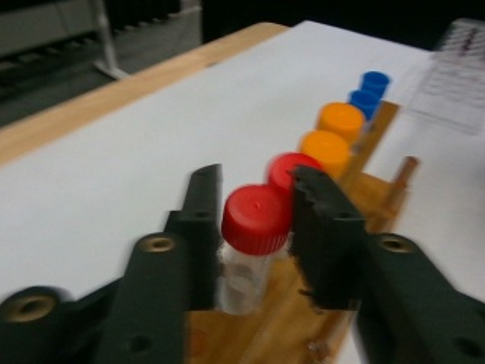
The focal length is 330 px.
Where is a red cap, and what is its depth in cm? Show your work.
Pixel: (255, 223)
Opposite edges: (256, 185), (256, 254)
Span in pixels = 254 - 185 = 69 px
Actual span ≈ 2.0 cm
Distance from the camera = focal length · actual span / span in pixels = 330 · 2.0 / 69 = 9.6 cm
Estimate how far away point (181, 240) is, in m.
0.070
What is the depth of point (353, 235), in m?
0.073
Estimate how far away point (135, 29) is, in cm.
236.9
